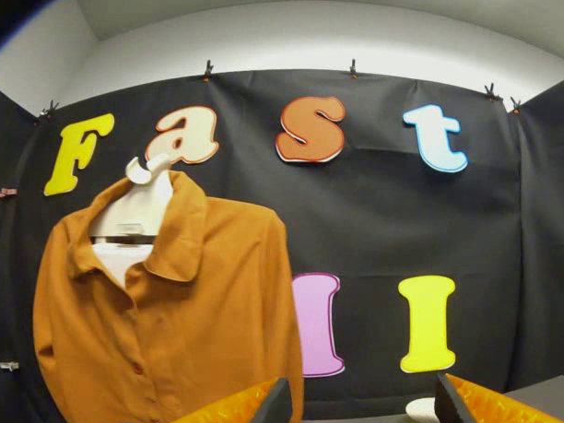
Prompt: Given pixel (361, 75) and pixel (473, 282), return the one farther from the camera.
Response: Pixel (361, 75).

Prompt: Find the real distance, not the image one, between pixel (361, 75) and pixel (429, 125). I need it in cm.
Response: 32.1 centimetres.

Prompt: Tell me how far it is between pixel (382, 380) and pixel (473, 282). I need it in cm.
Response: 41.7 centimetres.

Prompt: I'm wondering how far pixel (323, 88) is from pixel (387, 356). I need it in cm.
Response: 94.4 centimetres.

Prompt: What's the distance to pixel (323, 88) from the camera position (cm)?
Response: 91.7 centimetres.

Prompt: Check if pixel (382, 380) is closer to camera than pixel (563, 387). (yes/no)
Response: No.

